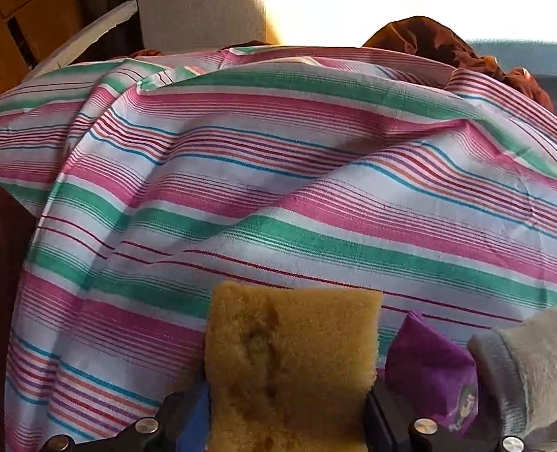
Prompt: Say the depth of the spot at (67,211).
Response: 17 centimetres

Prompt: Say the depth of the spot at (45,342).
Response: 13 centimetres

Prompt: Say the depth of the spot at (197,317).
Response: 14 centimetres

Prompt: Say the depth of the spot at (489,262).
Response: 15 centimetres

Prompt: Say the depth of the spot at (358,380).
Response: 9 centimetres

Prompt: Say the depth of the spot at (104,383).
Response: 12 centimetres

